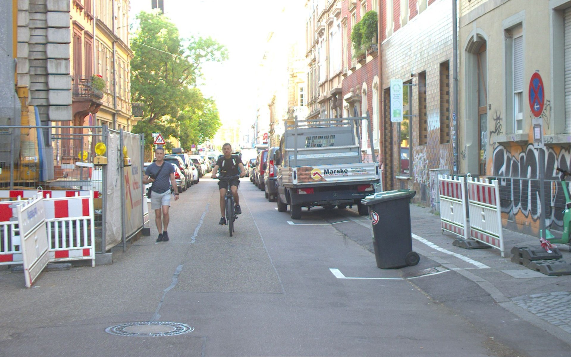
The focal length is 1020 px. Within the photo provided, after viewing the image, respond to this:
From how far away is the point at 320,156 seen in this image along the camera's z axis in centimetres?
2604

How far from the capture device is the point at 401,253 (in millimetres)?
14178

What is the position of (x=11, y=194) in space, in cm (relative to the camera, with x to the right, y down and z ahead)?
(-392, 28, 1466)

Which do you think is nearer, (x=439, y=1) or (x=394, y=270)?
(x=394, y=270)

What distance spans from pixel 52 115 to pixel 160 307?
9363 mm

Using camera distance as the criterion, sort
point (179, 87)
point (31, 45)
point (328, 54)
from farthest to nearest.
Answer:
point (179, 87), point (328, 54), point (31, 45)

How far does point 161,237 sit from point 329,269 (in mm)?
6014

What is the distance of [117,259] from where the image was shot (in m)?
14.7

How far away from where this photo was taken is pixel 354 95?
46.8 metres

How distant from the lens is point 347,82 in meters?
50.0

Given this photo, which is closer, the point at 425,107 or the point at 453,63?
the point at 453,63

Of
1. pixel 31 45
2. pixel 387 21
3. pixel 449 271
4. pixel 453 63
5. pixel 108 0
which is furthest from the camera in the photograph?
pixel 108 0

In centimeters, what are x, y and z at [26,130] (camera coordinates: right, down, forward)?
(-418, -72, 1652)

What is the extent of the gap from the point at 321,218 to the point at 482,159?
185 inches

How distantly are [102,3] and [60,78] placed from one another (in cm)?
3215

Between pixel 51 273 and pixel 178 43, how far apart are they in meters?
67.1

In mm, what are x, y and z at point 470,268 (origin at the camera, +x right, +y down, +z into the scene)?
(2476, 1237, 13518)

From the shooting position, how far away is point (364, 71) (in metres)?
43.0

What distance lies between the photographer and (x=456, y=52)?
80.7 feet

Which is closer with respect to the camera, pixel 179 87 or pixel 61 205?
pixel 61 205

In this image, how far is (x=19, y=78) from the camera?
1633cm

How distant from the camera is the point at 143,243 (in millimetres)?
17970

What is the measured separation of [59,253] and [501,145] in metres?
9.82
